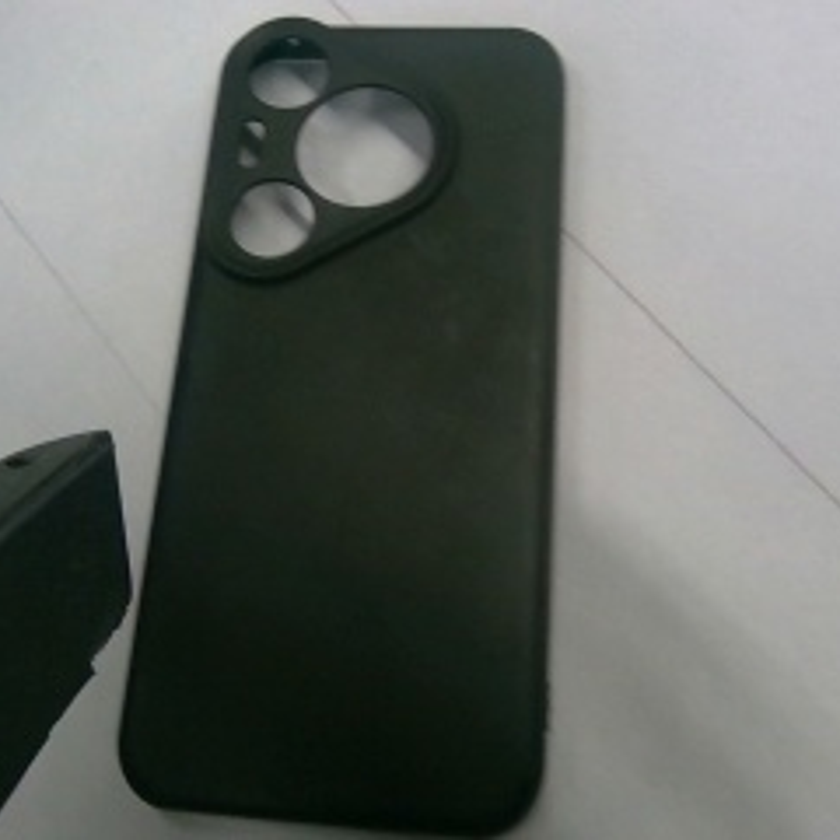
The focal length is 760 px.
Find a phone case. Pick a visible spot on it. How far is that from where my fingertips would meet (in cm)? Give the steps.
Where the fingertips would meet: at (489, 463), depth ≈ 11.2 cm
Phone case: at (372, 435), depth ≈ 14.8 cm
Forward = object depth − fingertip depth = 14.8 − 11.2 = 3.6 cm
Right of the fingertips ≈ -2.0 cm
Down from the fingertips ≈ -0.3 cm
Distance = √(forward² + right² + down²) = √(3.6² + (-2.0)² + (-0.3)²) = 4.1 cm
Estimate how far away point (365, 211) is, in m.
0.160
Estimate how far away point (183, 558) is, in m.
0.144
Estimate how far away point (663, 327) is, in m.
0.160
